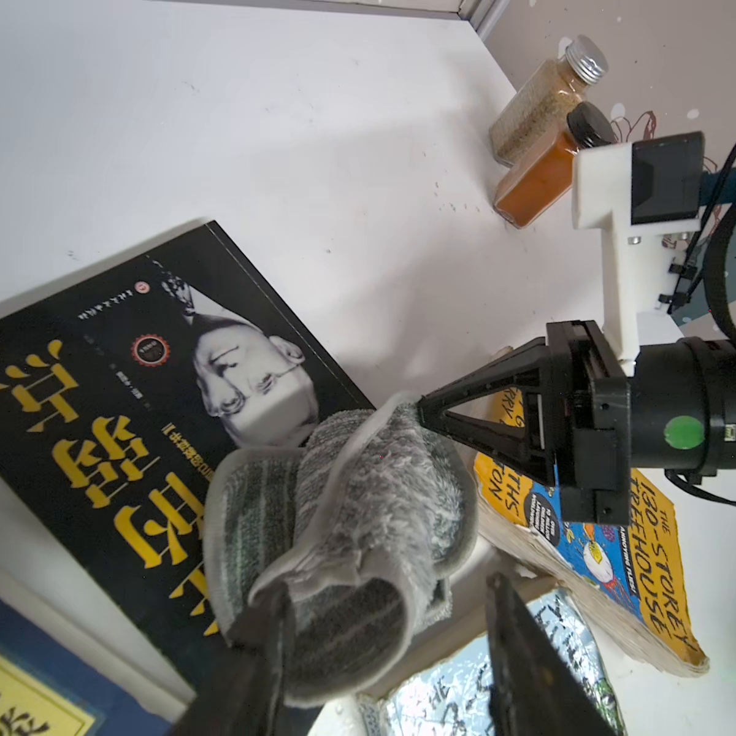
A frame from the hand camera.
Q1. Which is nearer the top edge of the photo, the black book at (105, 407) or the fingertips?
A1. the black book at (105, 407)

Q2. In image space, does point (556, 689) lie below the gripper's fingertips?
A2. yep

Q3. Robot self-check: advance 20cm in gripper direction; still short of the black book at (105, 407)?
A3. nope

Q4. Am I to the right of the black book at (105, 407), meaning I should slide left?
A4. yep

